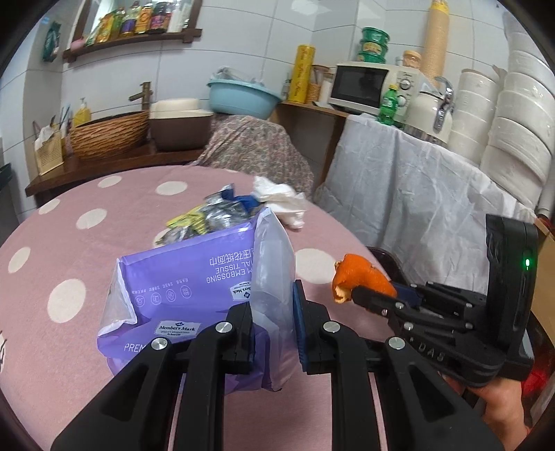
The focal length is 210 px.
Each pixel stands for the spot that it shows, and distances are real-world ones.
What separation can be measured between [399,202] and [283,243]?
1.895 feet

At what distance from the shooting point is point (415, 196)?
508 millimetres

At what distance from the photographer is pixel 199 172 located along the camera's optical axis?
1.583 ft

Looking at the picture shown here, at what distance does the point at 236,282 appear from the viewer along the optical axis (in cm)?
13.1

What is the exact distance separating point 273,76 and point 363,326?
131.1 centimetres

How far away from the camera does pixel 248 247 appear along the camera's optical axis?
5.23 inches

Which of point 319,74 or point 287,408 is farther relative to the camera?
point 319,74

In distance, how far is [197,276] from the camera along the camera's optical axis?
13.5cm

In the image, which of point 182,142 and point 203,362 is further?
point 182,142

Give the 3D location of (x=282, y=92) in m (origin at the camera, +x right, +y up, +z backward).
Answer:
(0.021, 0.846, -1.082)

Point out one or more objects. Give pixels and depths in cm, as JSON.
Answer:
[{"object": "purple tissue wrapper", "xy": [194, 277], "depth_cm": 13.5}]

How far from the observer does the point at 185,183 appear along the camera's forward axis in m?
0.43

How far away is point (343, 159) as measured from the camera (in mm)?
718

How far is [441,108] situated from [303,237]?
1.886ft

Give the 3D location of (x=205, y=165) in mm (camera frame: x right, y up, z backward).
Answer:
(-264, 244, -709)

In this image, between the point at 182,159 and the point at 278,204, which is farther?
the point at 182,159

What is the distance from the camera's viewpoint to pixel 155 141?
23.50 inches

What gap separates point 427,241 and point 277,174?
0.64 meters
